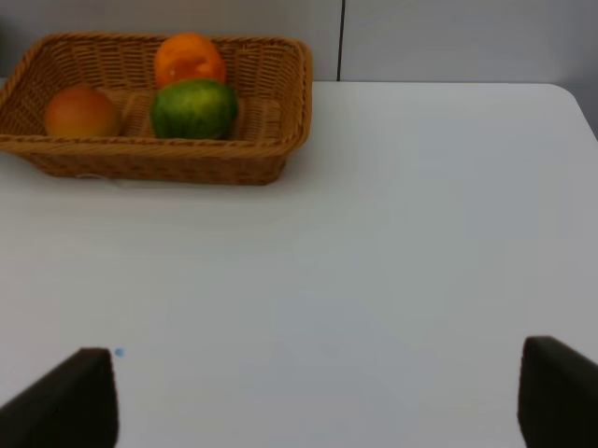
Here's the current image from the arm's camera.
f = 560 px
Input: In order to align with the light basket at (160, 158), should the arm translate left or right?
Output: left
Input: How far does the hand need to go straight ahead to be even with the light basket at (160, 158)?
Output: 14.7 in
